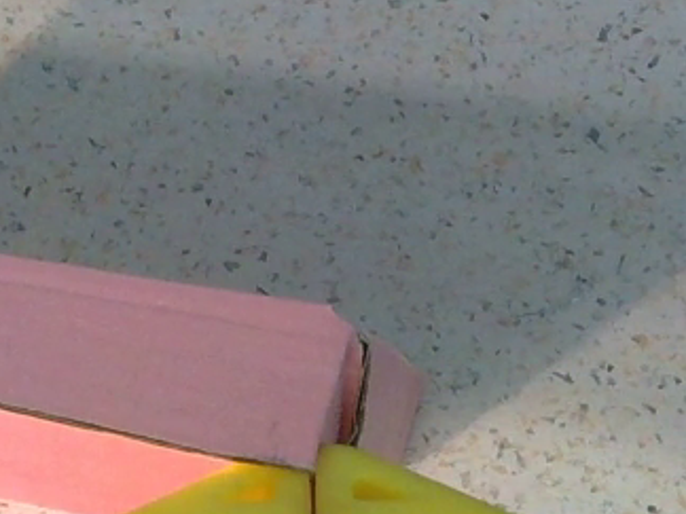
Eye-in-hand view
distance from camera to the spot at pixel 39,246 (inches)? about 9.9 in
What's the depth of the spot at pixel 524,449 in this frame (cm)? about 22.4 cm
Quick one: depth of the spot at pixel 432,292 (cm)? about 23.5 cm
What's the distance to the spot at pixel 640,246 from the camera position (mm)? about 230 mm
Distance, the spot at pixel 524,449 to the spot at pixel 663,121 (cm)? about 9.9 cm
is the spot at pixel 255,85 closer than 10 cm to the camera no
